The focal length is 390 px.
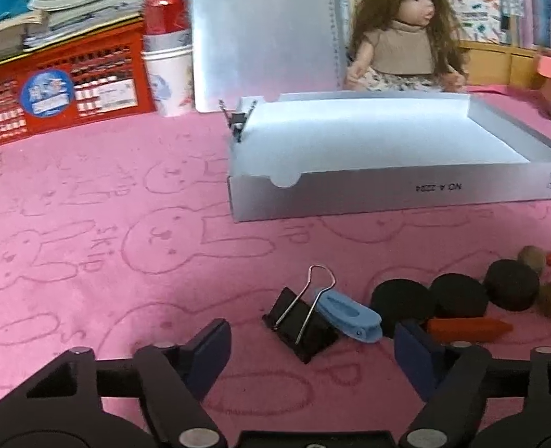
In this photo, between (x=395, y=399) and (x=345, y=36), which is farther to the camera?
(x=345, y=36)

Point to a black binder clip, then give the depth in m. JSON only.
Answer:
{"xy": [305, 321], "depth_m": 0.178}

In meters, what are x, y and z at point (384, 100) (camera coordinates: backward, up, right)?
(-0.445, 0.152, 0.131)

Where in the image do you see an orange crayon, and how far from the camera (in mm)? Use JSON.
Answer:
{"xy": [469, 329], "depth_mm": 163}

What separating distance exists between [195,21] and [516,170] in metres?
0.452

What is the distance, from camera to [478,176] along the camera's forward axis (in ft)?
0.845

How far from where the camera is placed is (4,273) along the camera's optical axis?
23.7cm

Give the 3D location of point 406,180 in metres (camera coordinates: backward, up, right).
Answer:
(-0.257, 0.031, 0.090)

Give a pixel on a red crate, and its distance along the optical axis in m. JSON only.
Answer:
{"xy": [58, 92], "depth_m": 0.535}

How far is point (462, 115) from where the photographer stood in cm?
45.4

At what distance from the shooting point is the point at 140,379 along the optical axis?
0.082 m

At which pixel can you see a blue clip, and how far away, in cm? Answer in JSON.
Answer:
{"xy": [349, 316], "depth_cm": 17.6}

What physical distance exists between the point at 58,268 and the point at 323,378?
0.193 m

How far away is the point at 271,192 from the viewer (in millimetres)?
257

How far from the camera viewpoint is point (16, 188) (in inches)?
14.40

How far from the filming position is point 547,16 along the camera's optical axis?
573 mm

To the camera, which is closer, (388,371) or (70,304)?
(388,371)

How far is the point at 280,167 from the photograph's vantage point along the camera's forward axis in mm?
335

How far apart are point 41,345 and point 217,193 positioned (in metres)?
0.179

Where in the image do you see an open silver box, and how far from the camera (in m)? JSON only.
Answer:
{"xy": [401, 188], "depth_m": 0.260}

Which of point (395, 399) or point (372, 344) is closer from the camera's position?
point (395, 399)

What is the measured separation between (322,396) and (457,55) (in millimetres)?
560
